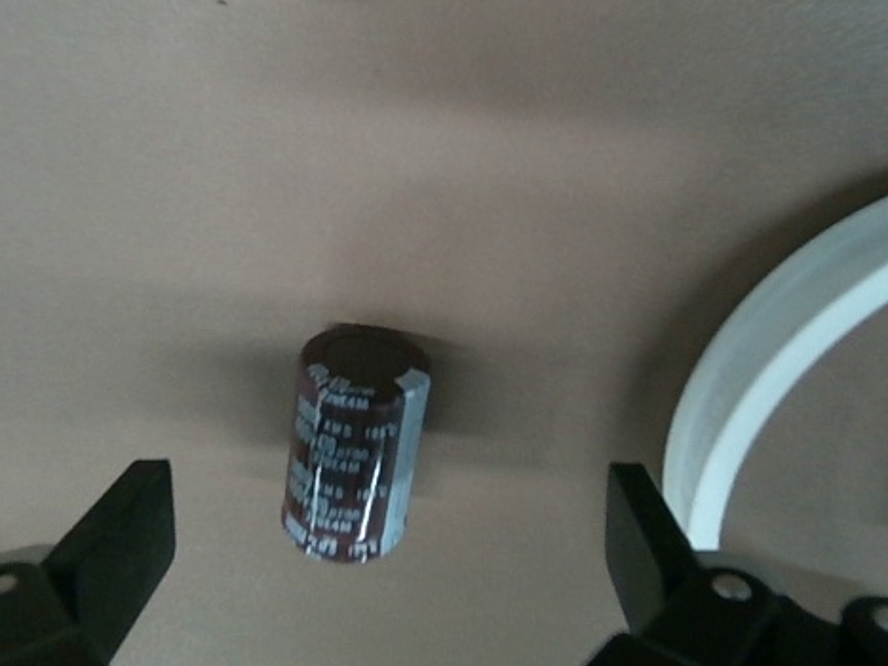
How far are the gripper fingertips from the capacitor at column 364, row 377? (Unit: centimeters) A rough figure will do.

Around 3 cm, I'd say.

